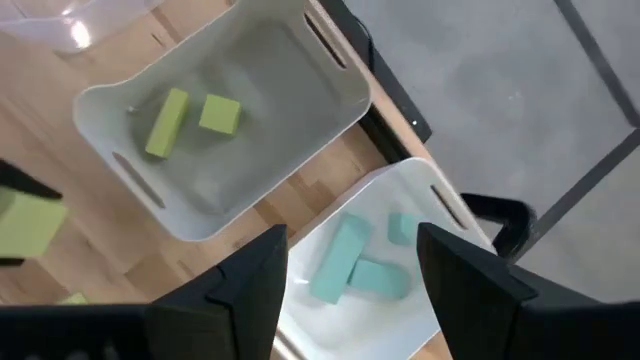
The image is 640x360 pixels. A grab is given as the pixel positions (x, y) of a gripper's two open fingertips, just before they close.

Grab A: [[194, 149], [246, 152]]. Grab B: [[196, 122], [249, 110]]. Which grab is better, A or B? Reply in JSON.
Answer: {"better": "B", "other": "misses"}

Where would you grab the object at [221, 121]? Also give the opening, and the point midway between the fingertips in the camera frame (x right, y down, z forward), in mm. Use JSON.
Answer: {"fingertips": [[198, 112], [246, 124]], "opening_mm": 46, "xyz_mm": [-100, -61, 316]}

